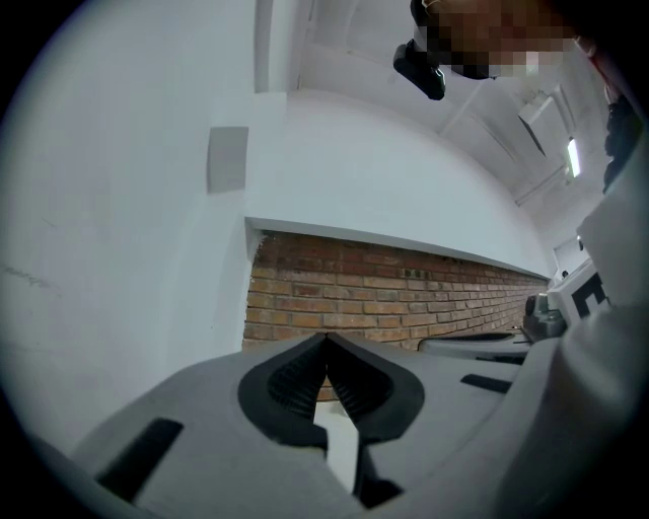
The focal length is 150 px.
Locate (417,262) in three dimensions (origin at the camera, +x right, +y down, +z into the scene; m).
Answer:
(0.507, 0.019, 0.763)

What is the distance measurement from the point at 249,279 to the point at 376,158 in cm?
89.6

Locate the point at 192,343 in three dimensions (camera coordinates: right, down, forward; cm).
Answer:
(-34.8, 22.3, 29.6)

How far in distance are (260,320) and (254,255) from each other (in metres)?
0.265

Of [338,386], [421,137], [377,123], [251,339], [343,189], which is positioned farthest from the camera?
[421,137]

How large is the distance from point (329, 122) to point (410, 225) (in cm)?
85.4

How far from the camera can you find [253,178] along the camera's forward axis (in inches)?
19.81

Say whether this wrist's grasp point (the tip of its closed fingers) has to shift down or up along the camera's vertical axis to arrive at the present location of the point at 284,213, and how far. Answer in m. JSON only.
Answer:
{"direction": "up", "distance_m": 0.218}

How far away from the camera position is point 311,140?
27.22 inches

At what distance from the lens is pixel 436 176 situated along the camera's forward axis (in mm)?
847

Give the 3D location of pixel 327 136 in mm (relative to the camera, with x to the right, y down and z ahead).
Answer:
(14, -699, 735)

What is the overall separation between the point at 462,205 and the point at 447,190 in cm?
15.8

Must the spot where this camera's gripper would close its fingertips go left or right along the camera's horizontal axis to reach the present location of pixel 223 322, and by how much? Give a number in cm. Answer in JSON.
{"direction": "left", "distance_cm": 30.9}

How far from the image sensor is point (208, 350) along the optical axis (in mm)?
302

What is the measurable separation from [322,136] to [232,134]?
538 mm

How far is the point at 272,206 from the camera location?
528mm

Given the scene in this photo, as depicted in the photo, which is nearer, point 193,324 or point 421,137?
point 193,324

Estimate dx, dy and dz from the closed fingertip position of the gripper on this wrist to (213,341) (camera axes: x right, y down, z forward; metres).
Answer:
(-0.308, 0.170, 0.220)

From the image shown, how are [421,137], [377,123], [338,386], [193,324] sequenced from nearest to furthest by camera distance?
[338,386]
[193,324]
[377,123]
[421,137]

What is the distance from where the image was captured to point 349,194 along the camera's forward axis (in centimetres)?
61.4

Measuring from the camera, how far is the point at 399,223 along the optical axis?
62.4cm

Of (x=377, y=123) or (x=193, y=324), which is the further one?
(x=377, y=123)

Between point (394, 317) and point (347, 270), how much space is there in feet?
1.021

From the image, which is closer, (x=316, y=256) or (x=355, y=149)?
(x=316, y=256)

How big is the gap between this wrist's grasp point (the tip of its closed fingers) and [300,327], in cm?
50.1

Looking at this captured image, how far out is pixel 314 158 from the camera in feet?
2.116

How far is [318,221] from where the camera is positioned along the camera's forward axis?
55.0 cm
